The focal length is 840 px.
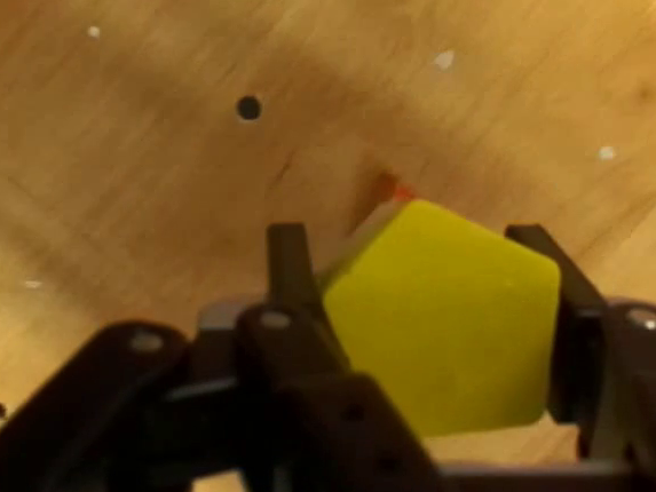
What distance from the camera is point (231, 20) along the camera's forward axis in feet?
1.012

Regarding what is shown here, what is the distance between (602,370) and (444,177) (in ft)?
0.663

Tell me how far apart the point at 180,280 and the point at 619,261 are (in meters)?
0.170

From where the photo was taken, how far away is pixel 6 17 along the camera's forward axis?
0.302 m

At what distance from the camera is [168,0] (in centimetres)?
30.6

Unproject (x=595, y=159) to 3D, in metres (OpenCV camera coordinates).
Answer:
(0.101, -0.033, 0.327)

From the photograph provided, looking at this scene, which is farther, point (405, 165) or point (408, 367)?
point (405, 165)

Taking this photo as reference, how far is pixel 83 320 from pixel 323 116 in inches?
4.81

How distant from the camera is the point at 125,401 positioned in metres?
0.104

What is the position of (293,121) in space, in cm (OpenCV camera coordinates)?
(-1.3, -4.7, 31.6)

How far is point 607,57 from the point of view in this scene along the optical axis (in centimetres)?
32.1

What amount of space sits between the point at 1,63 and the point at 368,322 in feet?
0.725

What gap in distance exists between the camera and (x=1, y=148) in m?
0.309

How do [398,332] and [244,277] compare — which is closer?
[398,332]

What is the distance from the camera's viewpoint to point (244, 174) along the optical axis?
318 millimetres

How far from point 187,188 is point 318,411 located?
23.0 cm

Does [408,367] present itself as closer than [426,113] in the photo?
Yes

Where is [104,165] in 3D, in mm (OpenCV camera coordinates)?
(-85, -31, 313)

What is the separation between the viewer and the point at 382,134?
31.9 cm

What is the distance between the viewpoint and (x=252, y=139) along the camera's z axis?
1.036ft

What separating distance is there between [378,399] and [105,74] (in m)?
0.240
